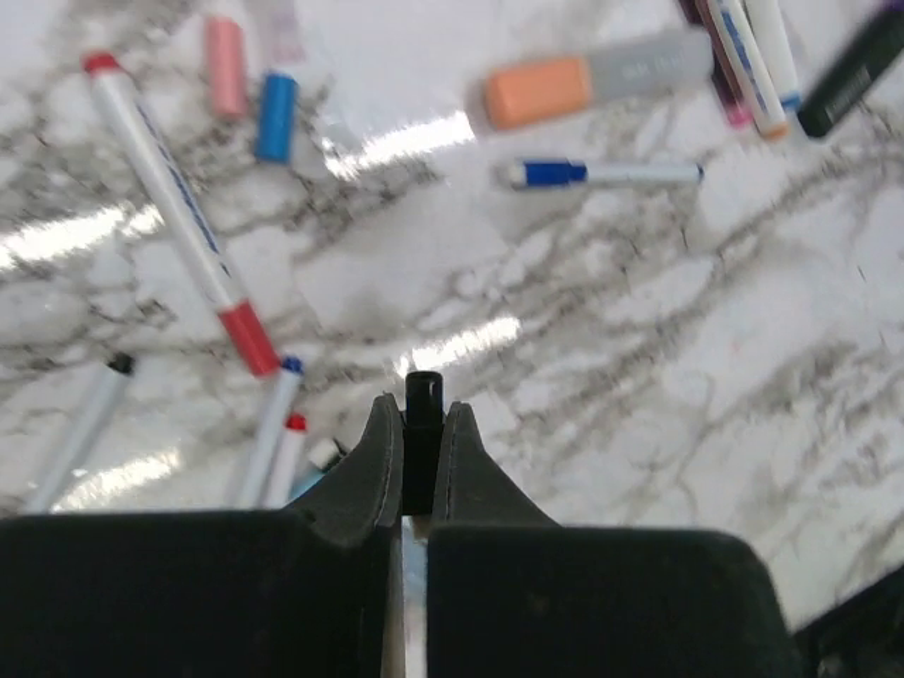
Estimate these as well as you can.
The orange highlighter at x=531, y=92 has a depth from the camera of 226 mm.
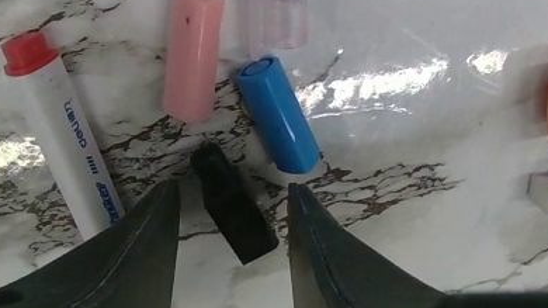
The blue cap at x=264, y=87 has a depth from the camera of 135 mm.
